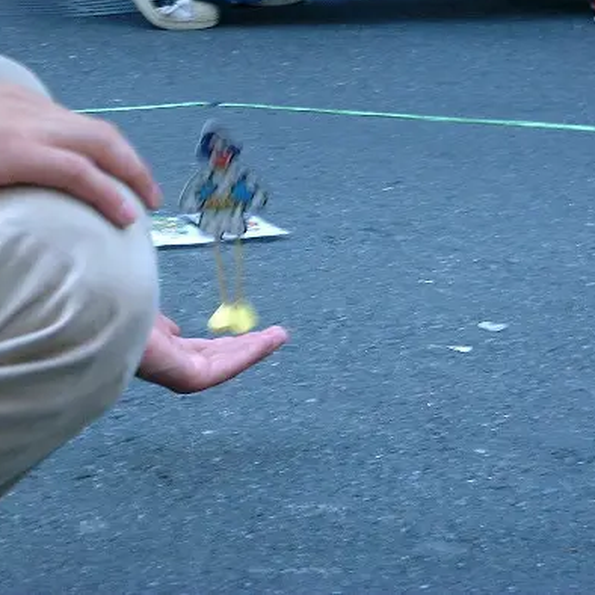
Find the distance between the white paper on ground at pixel (195,236) and the camera.
(a) 5.69 meters (b) 1.54 meters (c) 2.96 meters (d) 10.93 meters
-> (c) 2.96 meters
Find the distance between the marionette puppet and the camera.
(a) 3.44 meters (b) 5.42 meters (c) 1.38 meters (d) 2.18 meters
-> (d) 2.18 meters
Find the distance between the spot at pixel (296,280) and the camera.
(a) 4.16 meters (b) 2.81 meters
-> (b) 2.81 meters
Find the distance between the spot at pixel (104,236) and the camera.
(a) 1.71 meters (b) 0.46 meters (c) 0.24 meters (d) 0.89 meters
-> (a) 1.71 meters
